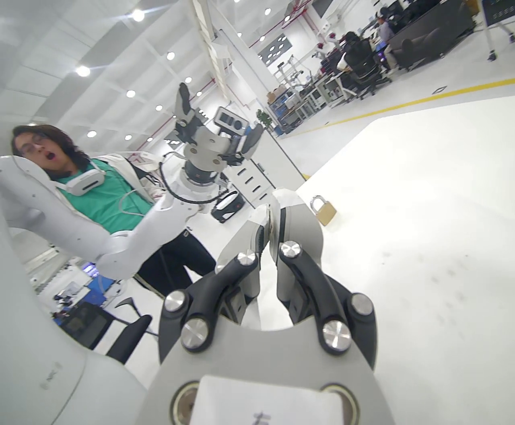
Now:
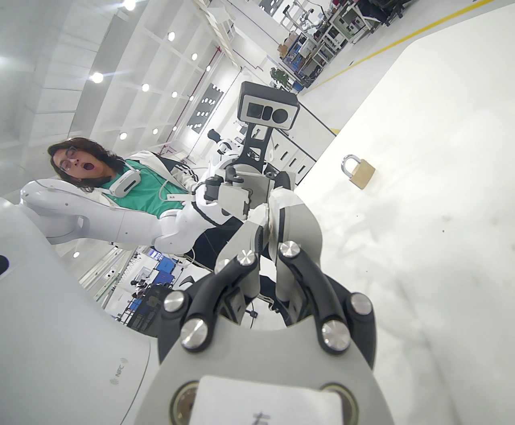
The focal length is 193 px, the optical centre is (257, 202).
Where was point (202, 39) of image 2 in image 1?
[199, 67]
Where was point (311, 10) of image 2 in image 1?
[301, 71]
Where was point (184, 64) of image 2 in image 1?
[176, 84]
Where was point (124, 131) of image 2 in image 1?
[94, 129]
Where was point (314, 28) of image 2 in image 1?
[301, 86]
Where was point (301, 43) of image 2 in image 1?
[288, 96]
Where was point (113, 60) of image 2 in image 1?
[105, 60]
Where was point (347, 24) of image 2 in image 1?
[328, 90]
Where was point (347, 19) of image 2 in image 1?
[329, 87]
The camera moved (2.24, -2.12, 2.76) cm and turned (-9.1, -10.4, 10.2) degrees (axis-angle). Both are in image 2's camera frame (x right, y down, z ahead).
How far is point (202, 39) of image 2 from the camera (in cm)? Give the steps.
Match in image 1: (199, 67)
Lens distortion: too large to triangulate
Estimated depth ≈ 509.9 cm
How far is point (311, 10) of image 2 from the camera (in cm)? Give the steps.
Match in image 1: (301, 71)
Lens distortion: too large to triangulate
Estimated depth ≈ 471.1 cm
